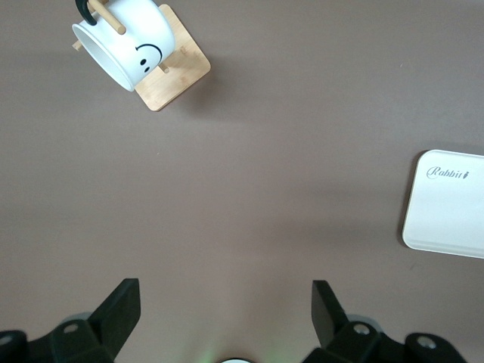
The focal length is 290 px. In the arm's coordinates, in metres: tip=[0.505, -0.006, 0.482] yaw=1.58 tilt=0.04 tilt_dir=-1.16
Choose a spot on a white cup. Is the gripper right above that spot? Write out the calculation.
White cup: at (128, 56)
Going straight down, the gripper lands at: (249, 189)
Offset right in the picture ≈ -0.129 m
Offset up in the picture ≈ 0.197 m
Picture right, in the arm's axes = (cos(yaw), sin(yaw)) = (cos(1.58), sin(1.58)) = (-0.009, 1.000)
Picture up, in the arm's axes = (-sin(yaw), cos(yaw)) = (-1.000, -0.009)
Move = offset right × picture right + offset up × picture up = -0.129 × (-0.009, 1.000) + 0.197 × (-1.000, -0.009) = (-0.196, -0.131) m
New position = tip + move = (0.505, -0.006) + (-0.196, -0.131) = (0.309, -0.137) m
Distance to move = √((-0.196)² + (-0.131)²) = 0.236 m
Lined up (within 0.02 m)? 0.236 ≥ 0.02, so no
